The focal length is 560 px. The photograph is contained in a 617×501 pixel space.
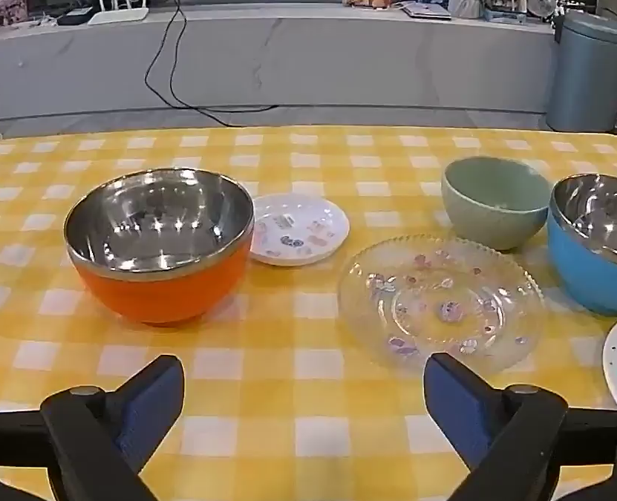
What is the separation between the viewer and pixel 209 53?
1.674m

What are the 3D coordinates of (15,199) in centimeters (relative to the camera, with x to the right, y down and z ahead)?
(-29.5, -5.0, 50.1)

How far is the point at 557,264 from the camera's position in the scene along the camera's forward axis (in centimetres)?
37.3

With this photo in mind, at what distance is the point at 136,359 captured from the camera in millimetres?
340

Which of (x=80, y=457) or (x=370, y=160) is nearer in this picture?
(x=80, y=457)

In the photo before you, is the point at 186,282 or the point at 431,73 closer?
the point at 186,282

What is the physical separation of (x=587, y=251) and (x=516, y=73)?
5.242 feet

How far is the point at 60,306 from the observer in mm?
377

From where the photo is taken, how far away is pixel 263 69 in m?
1.713

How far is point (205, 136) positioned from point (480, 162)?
312 mm

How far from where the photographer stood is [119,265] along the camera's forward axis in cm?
36.2

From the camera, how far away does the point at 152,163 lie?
0.563m

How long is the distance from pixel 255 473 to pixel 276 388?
62mm

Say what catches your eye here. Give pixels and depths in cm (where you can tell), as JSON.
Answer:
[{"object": "orange steel-lined bowl", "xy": [159, 247], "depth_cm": 37.9}, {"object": "blue bin", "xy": [590, 67], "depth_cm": 149.5}, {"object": "clear glass plate", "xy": [439, 301]}, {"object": "TV console", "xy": [226, 57], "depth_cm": 168.4}, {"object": "green bowl", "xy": [497, 202]}, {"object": "small white plate", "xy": [301, 228], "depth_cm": 46.1}]

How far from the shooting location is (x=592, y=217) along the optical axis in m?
0.395

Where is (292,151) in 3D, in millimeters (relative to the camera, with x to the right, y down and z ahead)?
(-17, -106, 585)

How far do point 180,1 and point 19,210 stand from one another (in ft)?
5.067

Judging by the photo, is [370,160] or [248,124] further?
[248,124]
